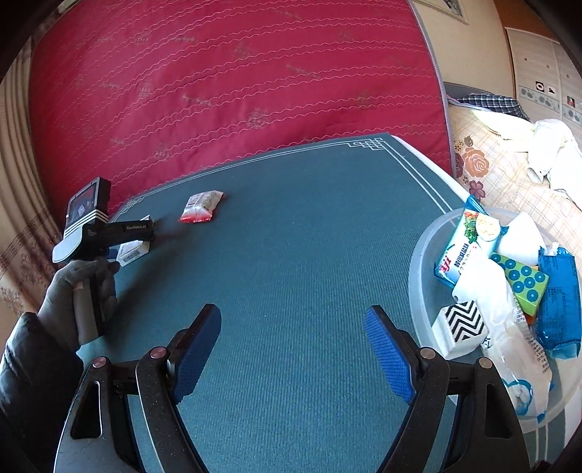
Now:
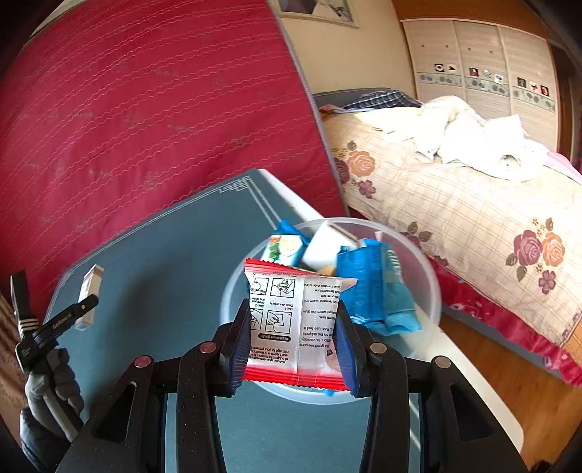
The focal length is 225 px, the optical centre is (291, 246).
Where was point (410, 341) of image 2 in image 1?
[560, 369]
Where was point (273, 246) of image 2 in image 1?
[468, 223]
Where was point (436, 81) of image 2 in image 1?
[536, 100]
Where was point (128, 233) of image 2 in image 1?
[220, 168]
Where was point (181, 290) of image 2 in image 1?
[310, 249]
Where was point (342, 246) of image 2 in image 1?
[541, 247]
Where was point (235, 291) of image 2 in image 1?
[424, 271]
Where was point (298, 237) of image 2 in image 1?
[497, 222]
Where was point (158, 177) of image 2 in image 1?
[266, 116]
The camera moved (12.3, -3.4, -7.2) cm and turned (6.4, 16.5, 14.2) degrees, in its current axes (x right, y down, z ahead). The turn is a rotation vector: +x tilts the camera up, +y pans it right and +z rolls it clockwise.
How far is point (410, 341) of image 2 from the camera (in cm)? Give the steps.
In image 1: (560, 369)
Lens distortion: too large to triangulate
Depth ≈ 18.5 cm
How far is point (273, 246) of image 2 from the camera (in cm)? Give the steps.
In image 1: (468, 223)
Lens distortion: too large to triangulate
Depth ≈ 26.8 cm
